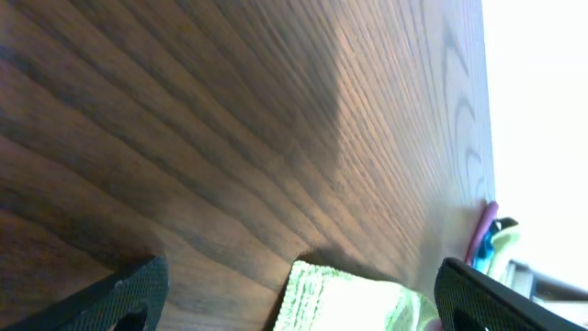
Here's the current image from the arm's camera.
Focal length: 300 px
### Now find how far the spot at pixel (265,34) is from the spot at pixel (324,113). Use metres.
About 0.051m.

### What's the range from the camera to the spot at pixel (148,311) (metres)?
The spot at pixel (148,311) sits about 0.089m away.

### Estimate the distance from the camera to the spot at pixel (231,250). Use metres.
0.122m, roughly.

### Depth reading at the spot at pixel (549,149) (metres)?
Close to 0.521m.

